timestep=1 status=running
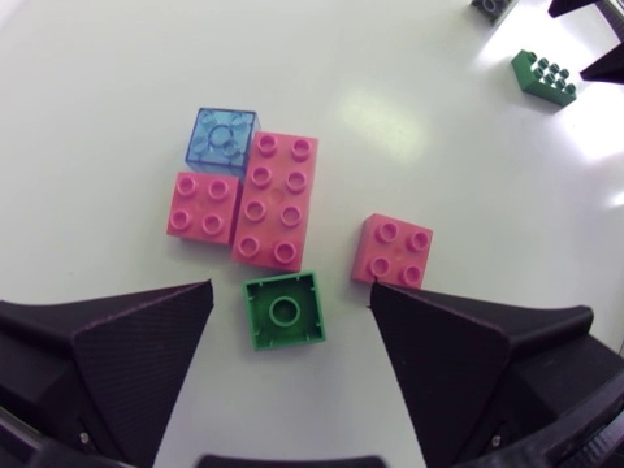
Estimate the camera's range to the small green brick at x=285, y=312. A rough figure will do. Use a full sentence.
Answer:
Along the camera's viewing axis, the small green brick at x=285, y=312 is 13 centimeters out.
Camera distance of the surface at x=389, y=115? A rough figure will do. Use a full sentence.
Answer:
The z-distance from the camera to the surface at x=389, y=115 is 16 centimeters.
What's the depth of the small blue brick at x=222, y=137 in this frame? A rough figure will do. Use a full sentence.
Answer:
The small blue brick at x=222, y=137 is at a depth of 13 centimeters.
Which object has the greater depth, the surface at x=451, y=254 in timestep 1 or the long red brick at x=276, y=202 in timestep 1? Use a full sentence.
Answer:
From the camera's viewpoint, the farther of the surface at x=451, y=254 in timestep 1 and the long red brick at x=276, y=202 in timestep 1 is the surface at x=451, y=254 in timestep 1.
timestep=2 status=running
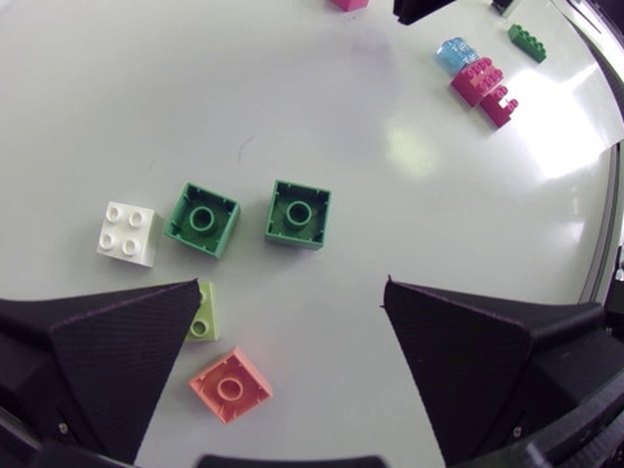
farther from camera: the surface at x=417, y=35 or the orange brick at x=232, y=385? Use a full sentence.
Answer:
Of the surface at x=417, y=35 and the orange brick at x=232, y=385, the one sitting further away is the surface at x=417, y=35.
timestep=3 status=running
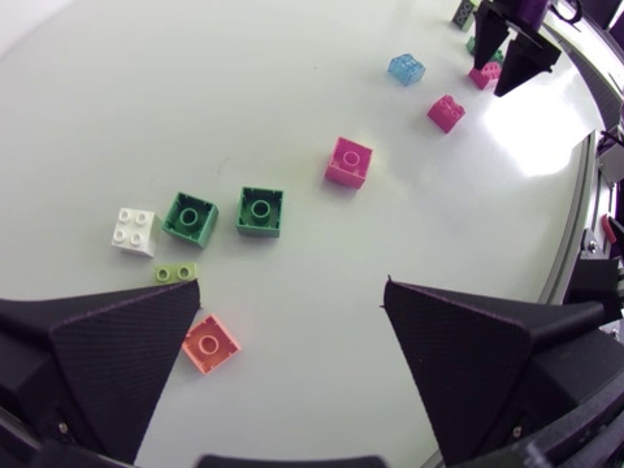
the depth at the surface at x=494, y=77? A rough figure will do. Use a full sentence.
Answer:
The estimated depth of the surface at x=494, y=77 from the camera is 31 centimeters.
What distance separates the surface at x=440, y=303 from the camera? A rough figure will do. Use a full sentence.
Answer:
In this image, the depth of the surface at x=440, y=303 is roughly 7 centimeters.
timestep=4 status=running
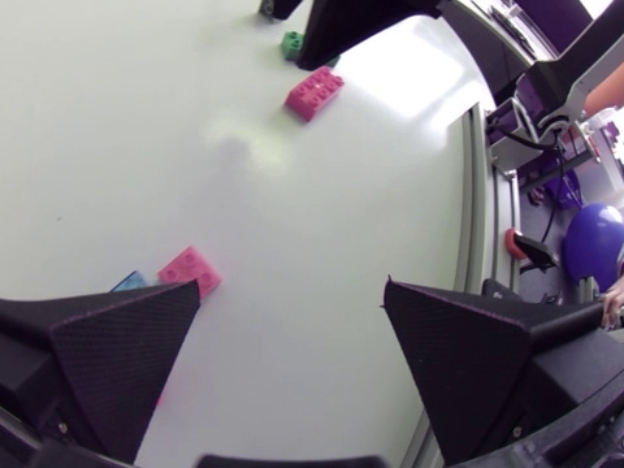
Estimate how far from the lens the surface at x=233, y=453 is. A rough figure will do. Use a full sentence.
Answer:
The distance between the lens and the surface at x=233, y=453 is 17 centimeters.
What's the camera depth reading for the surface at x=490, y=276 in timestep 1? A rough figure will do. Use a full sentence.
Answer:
The distance from the camera to the surface at x=490, y=276 in timestep 1 is 15 centimeters.
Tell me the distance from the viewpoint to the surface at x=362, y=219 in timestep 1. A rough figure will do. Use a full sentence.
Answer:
Relative to the camera, the surface at x=362, y=219 in timestep 1 sits at a depth of 15 centimeters.
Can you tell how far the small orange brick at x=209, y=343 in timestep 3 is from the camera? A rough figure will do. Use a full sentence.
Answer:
The distance from the camera to the small orange brick at x=209, y=343 in timestep 3 is 18 centimeters.
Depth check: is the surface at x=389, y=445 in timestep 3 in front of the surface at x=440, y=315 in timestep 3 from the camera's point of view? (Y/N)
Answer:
N
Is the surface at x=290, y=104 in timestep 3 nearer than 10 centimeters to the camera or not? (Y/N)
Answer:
N
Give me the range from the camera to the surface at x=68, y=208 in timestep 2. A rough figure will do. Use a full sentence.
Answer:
Seen from the camera, the surface at x=68, y=208 in timestep 2 lies at a depth of 15 centimeters.
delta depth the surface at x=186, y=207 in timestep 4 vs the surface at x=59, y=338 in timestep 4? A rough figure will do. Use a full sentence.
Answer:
The surface at x=186, y=207 in timestep 4 sits deeper in the scene than the surface at x=59, y=338 in timestep 4, by 17 centimeters.
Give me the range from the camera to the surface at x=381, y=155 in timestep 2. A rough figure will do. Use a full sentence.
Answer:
The photo places the surface at x=381, y=155 in timestep 2 at a depth of 20 centimeters.
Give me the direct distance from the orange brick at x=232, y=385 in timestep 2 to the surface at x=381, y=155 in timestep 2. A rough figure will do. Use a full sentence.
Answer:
Measured point to point, the orange brick at x=232, y=385 in timestep 2 and the surface at x=381, y=155 in timestep 2 are 17 centimeters apart.
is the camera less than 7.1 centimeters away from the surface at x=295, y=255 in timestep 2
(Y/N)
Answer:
N
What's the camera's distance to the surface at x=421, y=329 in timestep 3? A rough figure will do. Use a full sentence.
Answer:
From the lens, the surface at x=421, y=329 in timestep 3 is about 8 centimeters away.
